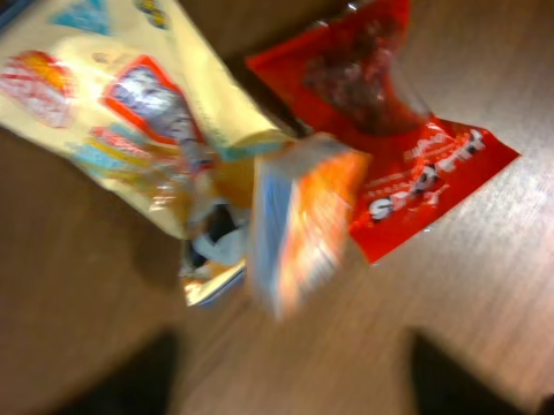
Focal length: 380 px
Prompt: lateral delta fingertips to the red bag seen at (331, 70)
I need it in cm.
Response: 2.4 cm to the right

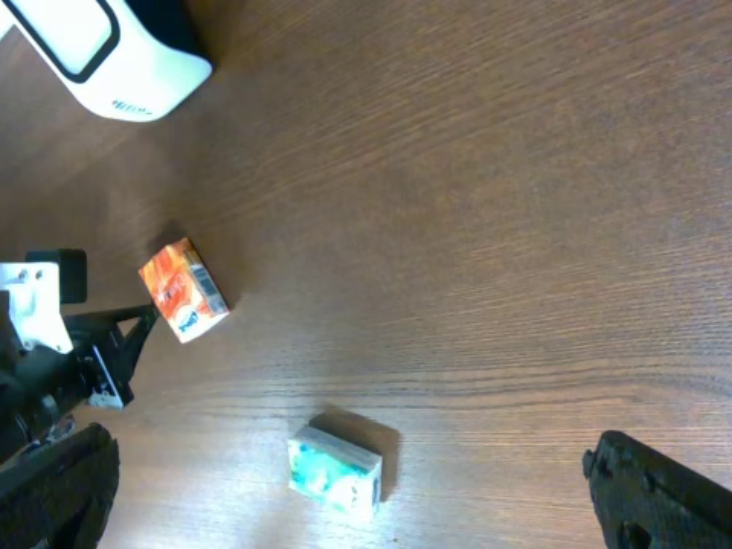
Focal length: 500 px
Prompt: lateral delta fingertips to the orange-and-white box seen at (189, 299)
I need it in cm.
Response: 13.6 cm to the left

